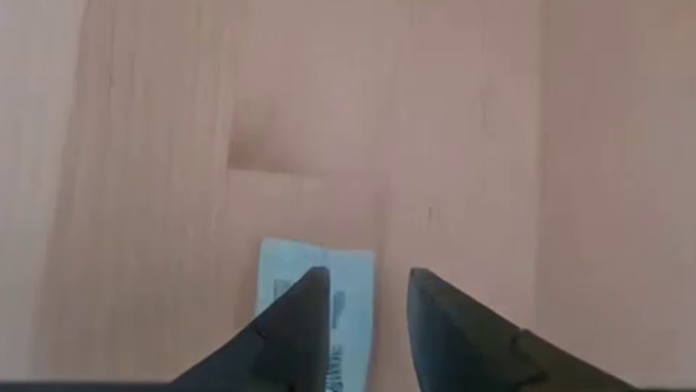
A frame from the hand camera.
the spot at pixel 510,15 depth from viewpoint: 15.6 centimetres.
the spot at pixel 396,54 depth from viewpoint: 14.8 centimetres.
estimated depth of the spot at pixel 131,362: 12.3 centimetres.
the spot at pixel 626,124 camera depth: 15.5 centimetres.
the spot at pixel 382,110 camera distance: 14.4 centimetres.
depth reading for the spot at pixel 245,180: 13.5 centimetres.
